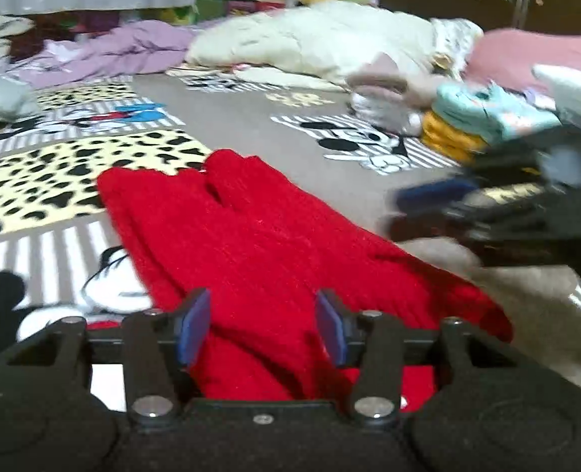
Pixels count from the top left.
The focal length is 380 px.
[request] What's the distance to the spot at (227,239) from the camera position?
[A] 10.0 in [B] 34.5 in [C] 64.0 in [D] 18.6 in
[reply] A
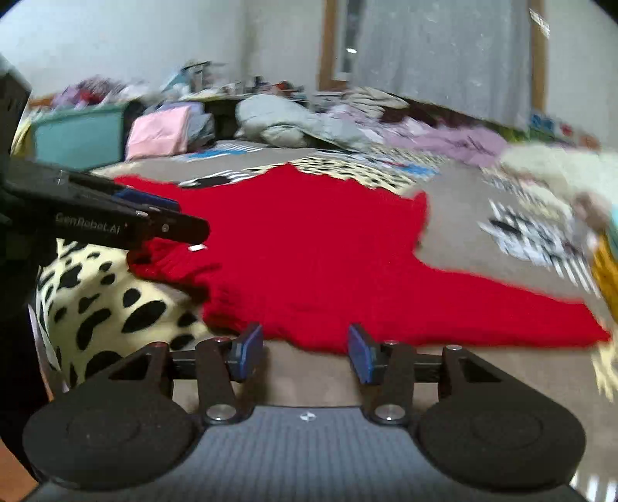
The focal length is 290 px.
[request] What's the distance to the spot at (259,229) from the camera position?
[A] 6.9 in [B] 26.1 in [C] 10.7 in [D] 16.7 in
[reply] C
